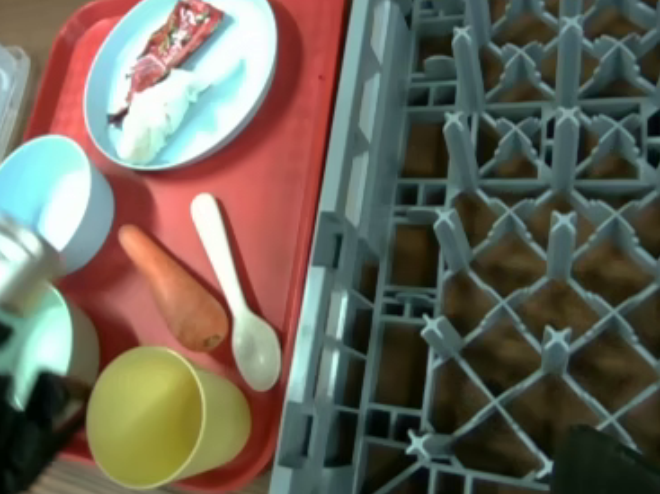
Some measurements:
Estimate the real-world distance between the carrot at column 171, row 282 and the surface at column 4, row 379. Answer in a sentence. The Euclidean distance from the carrot at column 171, row 282 to the surface at column 4, row 379 measures 0.147 m.
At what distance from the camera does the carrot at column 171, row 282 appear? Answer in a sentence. By my estimate, the carrot at column 171, row 282 is 0.402 m from the camera.
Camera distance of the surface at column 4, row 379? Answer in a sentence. From the viewpoint of this photo, the surface at column 4, row 379 is 0.268 m away.
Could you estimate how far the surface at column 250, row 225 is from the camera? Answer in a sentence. In this image, the depth of the surface at column 250, row 225 is roughly 0.423 m.
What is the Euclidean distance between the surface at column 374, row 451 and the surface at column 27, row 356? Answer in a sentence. distance from the surface at column 374, row 451 to the surface at column 27, row 356 is roughly 0.287 m
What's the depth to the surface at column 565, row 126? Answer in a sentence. The surface at column 565, row 126 has a depth from the camera of 0.303 m.
